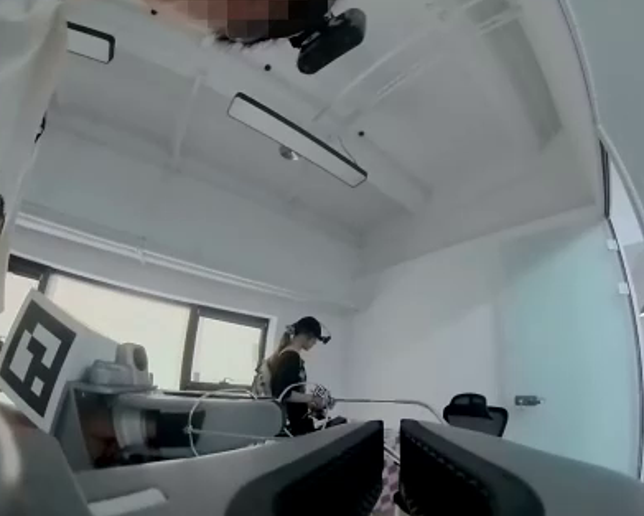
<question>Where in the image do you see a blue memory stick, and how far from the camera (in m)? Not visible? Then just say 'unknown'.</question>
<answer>unknown</answer>
<question>Point to a long light bar, then give the depth in m. Not visible? Then just say 'unknown'.</question>
<answer>297,140, 1.77 m</answer>
<question>How far back from the lens is pixel 394,351?</question>
<answer>2.30 m</answer>
